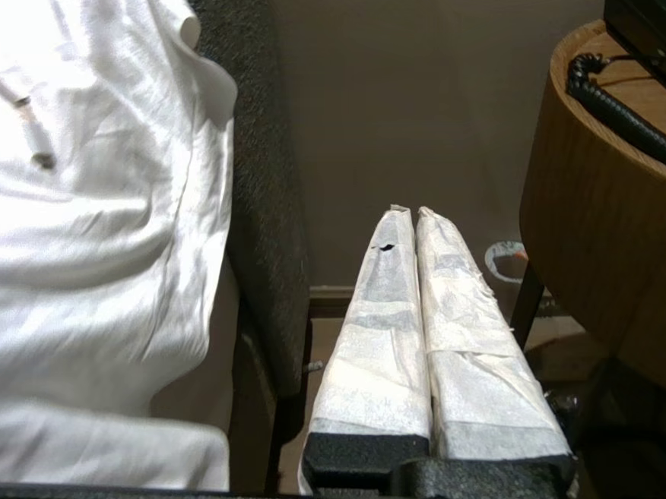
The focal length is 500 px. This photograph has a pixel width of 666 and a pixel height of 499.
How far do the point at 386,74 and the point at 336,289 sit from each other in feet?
1.474

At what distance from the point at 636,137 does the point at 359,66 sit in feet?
1.373

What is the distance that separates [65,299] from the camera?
0.819 feet

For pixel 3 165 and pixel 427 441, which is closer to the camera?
pixel 427 441

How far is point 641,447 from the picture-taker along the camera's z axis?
2.418 feet

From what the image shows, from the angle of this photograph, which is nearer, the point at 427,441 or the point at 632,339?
the point at 427,441

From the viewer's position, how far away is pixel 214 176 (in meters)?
0.359

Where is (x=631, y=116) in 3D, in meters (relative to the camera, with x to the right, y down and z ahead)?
(0.195, -0.087, 0.309)

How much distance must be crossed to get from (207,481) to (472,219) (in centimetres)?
66.6

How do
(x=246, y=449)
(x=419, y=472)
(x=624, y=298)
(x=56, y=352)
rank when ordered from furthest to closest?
1. (x=246, y=449)
2. (x=624, y=298)
3. (x=56, y=352)
4. (x=419, y=472)

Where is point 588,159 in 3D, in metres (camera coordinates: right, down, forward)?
(0.176, -0.062, 0.327)

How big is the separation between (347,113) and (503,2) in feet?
0.796

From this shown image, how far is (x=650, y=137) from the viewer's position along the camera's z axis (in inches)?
11.47

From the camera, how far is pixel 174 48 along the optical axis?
1.067 feet

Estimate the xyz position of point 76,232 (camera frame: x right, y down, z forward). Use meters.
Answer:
(-0.134, -0.009, 0.269)

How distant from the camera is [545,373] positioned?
0.854 metres

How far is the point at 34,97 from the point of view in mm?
286

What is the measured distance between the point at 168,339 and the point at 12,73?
17.2 cm

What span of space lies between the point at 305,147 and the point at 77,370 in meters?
0.548

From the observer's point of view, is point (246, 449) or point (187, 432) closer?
point (187, 432)

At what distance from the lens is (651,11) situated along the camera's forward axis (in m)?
0.379

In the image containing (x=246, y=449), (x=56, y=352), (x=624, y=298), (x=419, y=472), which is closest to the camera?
(x=419, y=472)

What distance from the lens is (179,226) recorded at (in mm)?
349
